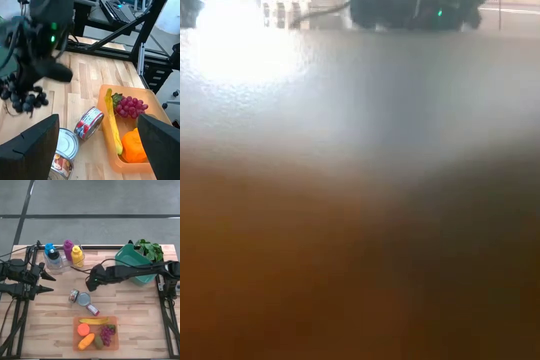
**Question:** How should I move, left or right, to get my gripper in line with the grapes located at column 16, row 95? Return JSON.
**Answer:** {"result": "left"}

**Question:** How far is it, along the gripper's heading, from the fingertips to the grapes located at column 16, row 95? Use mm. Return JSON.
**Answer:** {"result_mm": 217}

